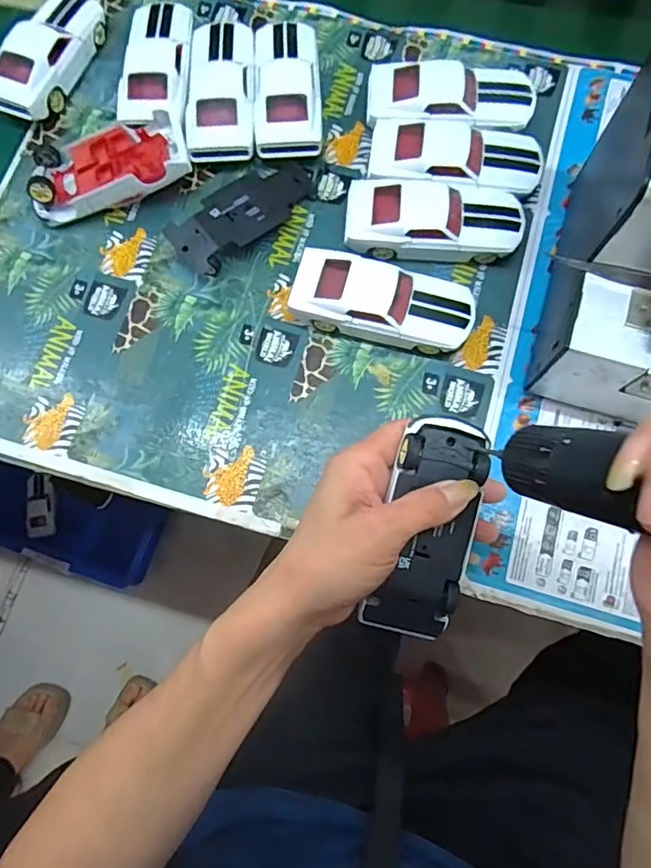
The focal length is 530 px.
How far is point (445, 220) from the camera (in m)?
0.377
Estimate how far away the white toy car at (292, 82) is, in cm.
43.0
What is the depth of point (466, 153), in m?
0.389
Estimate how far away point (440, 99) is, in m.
0.401
